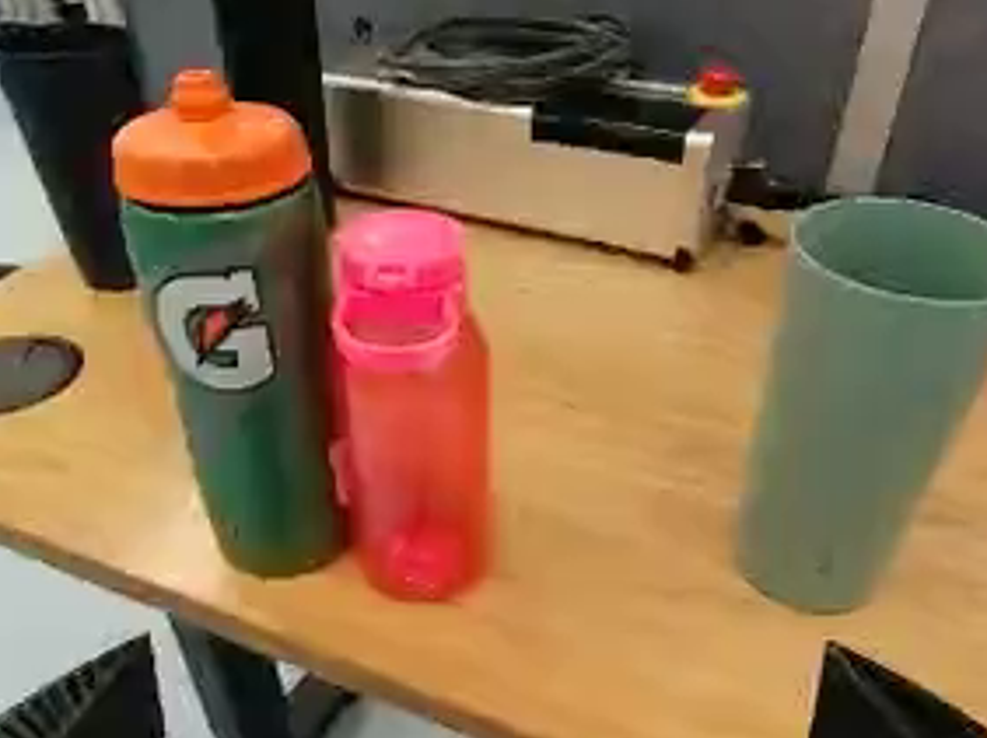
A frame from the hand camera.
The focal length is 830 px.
Prompt: If this photo were flipped upside down, would the pink bottle at x=407, y=407 appear below the dark cup at x=64, y=138?
Response: no

Prompt: If the camera pans steadily, which direction, right or left, makes the green cup at x=873, y=407 drop out of view soonest?
Response: left

Prompt: Which fits the blank to make this true, closer to or farther from: 'the green cup at x=873, y=407 is ___ the camera than the dark cup at x=64, y=138'?
Response: closer to

Prompt: A person faces the camera. To push the pink bottle at x=407, y=407 toward the dark cup at x=64, y=138, which way should they slide it, their left or right?
Response: right

Prompt: If this photo were turned upside down, would the green cup at x=873, y=407 show up to the left or right of the dark cup at x=64, y=138?
Response: left

